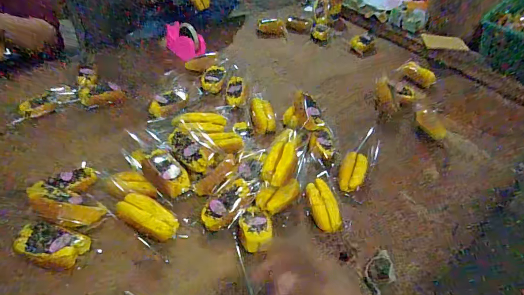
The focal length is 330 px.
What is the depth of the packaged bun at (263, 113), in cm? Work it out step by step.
Opposite edges: (257, 96), (264, 134)
Physical span ≈ 11.0 cm
Span in pixels = √((264 − 257)² + (134 − 96)²) = 39 px
Depth = focal length × physical span / span in pixels = 330 × 11.0 / 39 = 93.1 cm
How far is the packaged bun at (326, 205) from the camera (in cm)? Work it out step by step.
Opposite edges: (316, 178), (331, 232)
Physical span ≈ 12.7 cm
Span in pixels = √((331 − 316)² + (232 − 178)²) = 56 px
Depth = focal length × physical span / span in pixels = 330 × 12.7 / 56 = 74.8 cm
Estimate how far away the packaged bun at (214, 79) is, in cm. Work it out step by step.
Opposite edges: (214, 65), (214, 94)
Physical span ≈ 9.4 cm
Span in pixels = 94 − 65 = 29 px
Depth = focal length × physical span / span in pixels = 330 × 9.4 / 29 = 107.0 cm
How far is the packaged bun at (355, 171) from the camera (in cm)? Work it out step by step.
Opposite edges: (358, 152), (345, 192)
Physical span ≈ 10.6 cm
Span in pixels = √((358 − 345)² + (192 − 152)²) = 42 px
Depth = focal length × physical span / span in pixels = 330 × 10.6 / 42 = 83.3 cm
